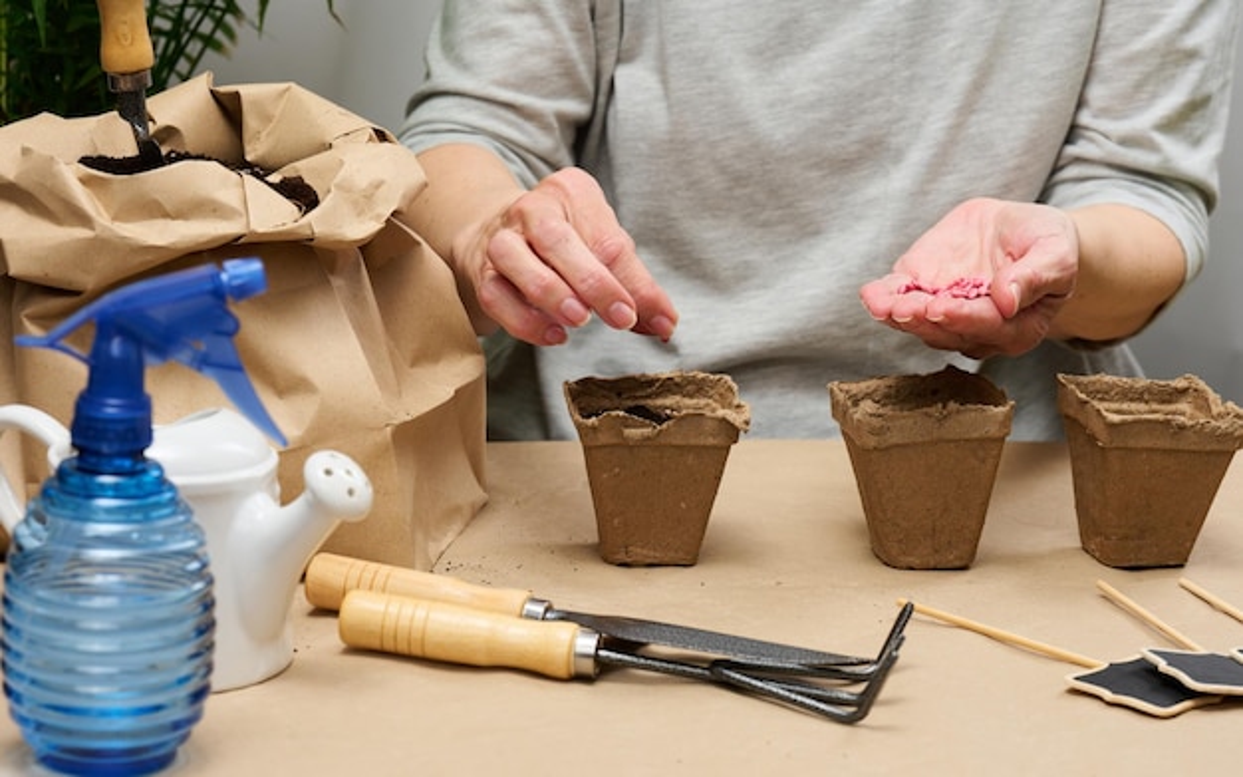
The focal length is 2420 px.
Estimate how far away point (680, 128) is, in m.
1.437
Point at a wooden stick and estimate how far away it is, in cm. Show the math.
Position in the image: (1007, 636)
Opposite edges: (898, 601), (1104, 664)
Apparent span = √((1104 - 898)² + (664 - 601)²) = 215 px
Actual span ≈ 9.2 cm
Distance from the camera = focal length × actual span / apparent span = 2420 × 9.2 / 215 = 103.6 cm
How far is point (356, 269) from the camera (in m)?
1.097
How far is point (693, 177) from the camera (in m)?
1.441
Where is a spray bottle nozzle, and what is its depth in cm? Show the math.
Position in the image: (157, 340)
Opposite edges: (74, 412), (265, 279)
Apparent span = √((265 - 74)² + (412 - 279)²) = 233 px
Actual span ≈ 8.2 cm
Distance from the camera = focal length × actual span / apparent span = 2420 × 8.2 / 233 = 85.2 cm
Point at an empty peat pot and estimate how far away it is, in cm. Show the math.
Position in the image: (924, 462)
Opposite edges: (916, 376), (932, 567)
Apparent span = √((932 - 916)² + (567 - 376)²) = 192 px
Actual span ≈ 8.8 cm
Distance from the camera = focal length × actual span / apparent span = 2420 × 8.8 / 192 = 110.9 cm
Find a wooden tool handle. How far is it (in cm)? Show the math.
Position in the image: (459, 634)
Opposite edges: (340, 615), (592, 654)
Apparent span = √((592 - 340)² + (654 - 615)²) = 255 px
Actual span ≈ 10.4 cm
Distance from the camera = focal length × actual span / apparent span = 2420 × 10.4 / 255 = 98.7 cm
